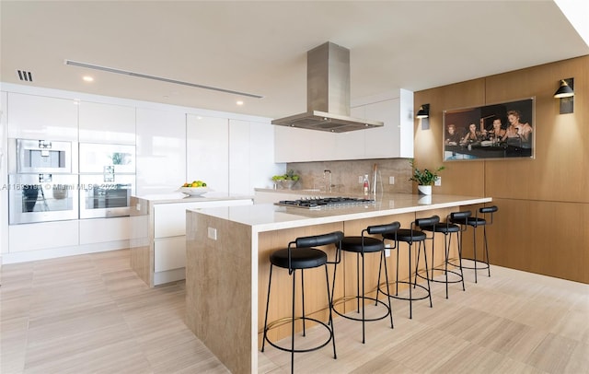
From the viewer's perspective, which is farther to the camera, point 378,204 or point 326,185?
point 326,185

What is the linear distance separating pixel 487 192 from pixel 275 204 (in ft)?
8.79

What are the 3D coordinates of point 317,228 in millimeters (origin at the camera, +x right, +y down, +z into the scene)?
(170, 315, 2412)

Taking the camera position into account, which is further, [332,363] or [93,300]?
[93,300]

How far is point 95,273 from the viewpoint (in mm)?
3678

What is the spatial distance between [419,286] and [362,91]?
8.66 feet

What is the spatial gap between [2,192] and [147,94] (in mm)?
2169

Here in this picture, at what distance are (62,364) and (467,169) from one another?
4.29 metres

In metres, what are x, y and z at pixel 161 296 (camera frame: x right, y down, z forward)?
(-1.25, 1.02, 3.01)

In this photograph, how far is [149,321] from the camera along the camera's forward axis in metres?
2.50

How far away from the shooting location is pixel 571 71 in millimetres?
3143

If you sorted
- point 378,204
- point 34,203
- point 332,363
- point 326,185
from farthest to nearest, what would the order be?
point 326,185 > point 34,203 > point 378,204 > point 332,363

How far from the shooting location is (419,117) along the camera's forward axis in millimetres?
4348

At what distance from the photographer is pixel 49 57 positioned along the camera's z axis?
3168 mm

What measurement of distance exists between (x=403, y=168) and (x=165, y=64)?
3.34 meters

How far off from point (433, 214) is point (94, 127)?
4.70 metres

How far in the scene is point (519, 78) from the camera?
3488 mm

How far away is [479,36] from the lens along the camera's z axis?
8.73ft

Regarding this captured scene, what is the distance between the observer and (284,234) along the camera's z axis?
224 cm

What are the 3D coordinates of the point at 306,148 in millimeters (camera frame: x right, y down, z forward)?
(209, -694, 5828)

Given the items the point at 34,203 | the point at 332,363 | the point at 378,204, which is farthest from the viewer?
the point at 34,203

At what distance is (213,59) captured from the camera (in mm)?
3215

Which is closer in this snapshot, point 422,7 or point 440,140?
point 422,7
